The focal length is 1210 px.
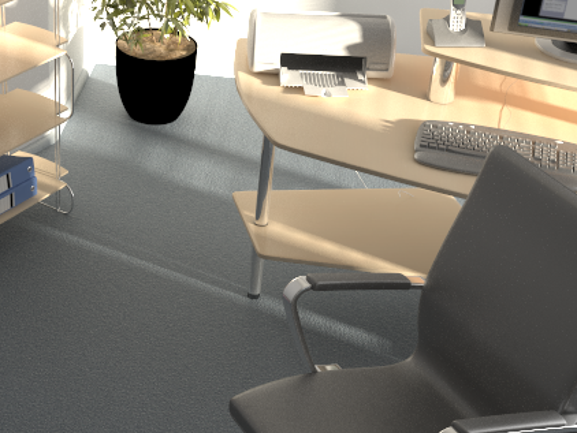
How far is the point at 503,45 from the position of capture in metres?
3.62

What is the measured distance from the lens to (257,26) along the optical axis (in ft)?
11.9

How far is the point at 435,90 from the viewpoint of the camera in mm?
3602

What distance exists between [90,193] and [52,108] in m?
0.41

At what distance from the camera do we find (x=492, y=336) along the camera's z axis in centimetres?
263

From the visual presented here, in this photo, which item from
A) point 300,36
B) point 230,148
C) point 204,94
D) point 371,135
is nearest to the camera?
point 371,135

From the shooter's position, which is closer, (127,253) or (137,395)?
(137,395)

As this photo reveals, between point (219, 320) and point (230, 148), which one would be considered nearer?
point (219, 320)

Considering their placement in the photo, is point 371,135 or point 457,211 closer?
point 371,135

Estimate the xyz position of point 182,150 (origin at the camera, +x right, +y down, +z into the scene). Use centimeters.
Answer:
(-42, -26, 478)

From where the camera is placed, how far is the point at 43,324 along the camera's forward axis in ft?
12.2

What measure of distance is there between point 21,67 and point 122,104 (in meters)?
1.28

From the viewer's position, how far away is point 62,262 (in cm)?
402

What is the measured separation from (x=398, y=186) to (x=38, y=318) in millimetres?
1595

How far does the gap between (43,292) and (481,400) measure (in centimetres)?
167

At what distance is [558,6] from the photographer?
3.52 meters

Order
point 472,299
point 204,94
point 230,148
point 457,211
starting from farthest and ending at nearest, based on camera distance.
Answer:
point 204,94 → point 230,148 → point 457,211 → point 472,299

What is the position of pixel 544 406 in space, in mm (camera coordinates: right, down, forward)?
(522, 389, 2509)

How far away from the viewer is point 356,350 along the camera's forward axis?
3762mm

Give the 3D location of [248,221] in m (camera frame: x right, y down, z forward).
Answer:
(-0.13, 0.02, 3.82)

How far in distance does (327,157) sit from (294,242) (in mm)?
535

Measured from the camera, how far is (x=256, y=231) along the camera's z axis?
377 cm

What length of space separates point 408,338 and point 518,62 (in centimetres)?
92
